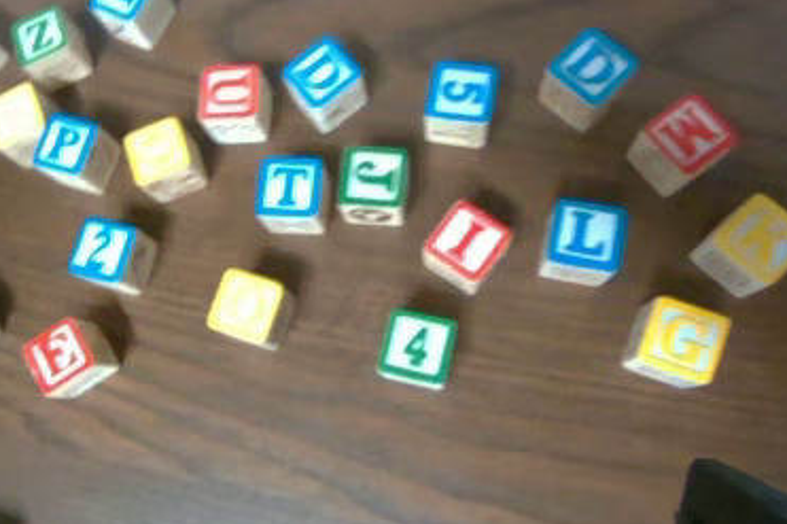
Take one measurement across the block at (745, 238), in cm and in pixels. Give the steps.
Physical size ≈ 3.2 cm
Endpoints: (726, 219), (782, 275)
Size in pixels = √((782 − 726)² + (275 − 219)²) = 79 px
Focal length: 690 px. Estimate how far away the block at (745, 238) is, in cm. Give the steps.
Distance = focal length × physical size ÷ size in pixels = 690 × 3.2 ÷ 79 = 27.9 cm
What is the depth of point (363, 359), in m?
0.34
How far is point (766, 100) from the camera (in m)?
0.33
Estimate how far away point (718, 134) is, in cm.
30.4
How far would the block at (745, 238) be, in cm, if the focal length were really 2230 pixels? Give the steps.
Distance = focal length × physical size ÷ size in pixels = 2230 × 3.2 ÷ 79 = 90.3 cm
